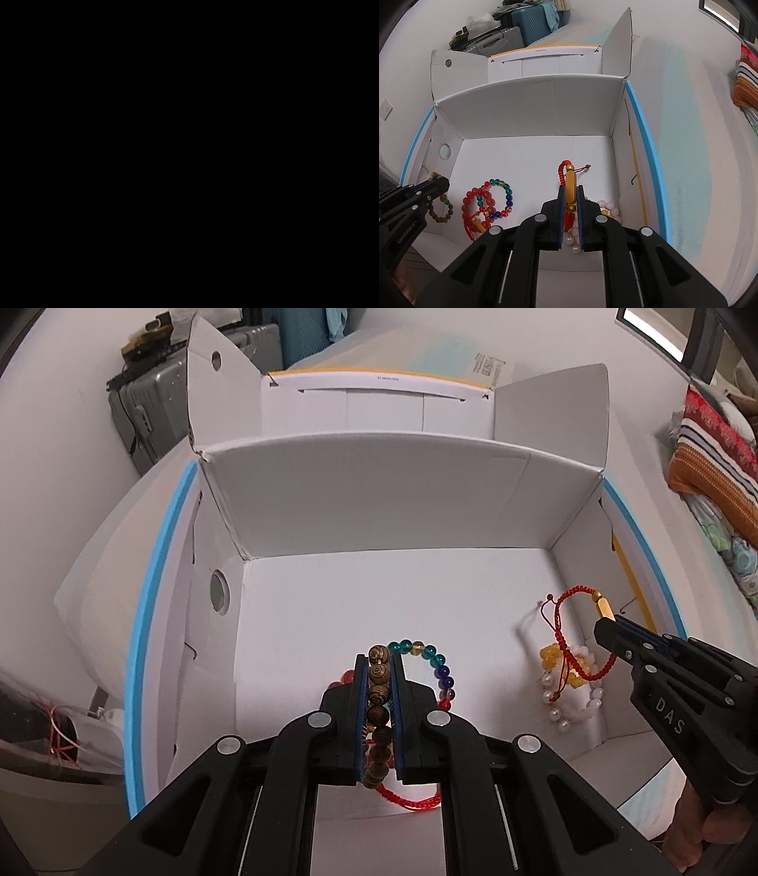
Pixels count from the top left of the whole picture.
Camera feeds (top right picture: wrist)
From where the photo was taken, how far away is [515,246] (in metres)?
0.053

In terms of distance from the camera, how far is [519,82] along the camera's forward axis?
6.68 inches

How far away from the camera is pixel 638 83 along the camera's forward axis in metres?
0.373

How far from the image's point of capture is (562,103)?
202mm

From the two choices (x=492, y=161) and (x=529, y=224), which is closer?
(x=529, y=224)

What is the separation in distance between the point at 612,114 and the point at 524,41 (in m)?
0.872

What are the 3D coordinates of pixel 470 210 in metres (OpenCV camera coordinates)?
(-0.174, 0.095, 0.193)

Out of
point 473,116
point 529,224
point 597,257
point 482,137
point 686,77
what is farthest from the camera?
point 686,77

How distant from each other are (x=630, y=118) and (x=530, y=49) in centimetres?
36.2

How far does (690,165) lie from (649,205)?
0.683 ft

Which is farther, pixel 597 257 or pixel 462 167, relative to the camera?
pixel 462 167

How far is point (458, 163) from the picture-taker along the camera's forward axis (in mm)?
243

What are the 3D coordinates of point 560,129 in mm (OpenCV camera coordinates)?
(-21, -43, 251)

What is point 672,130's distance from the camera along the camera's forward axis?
0.269m

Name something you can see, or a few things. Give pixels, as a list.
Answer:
- red cord bracelet (570, 182)

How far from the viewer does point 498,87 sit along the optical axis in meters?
0.173

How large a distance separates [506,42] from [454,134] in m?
0.670

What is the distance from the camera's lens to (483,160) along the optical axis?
24.4cm
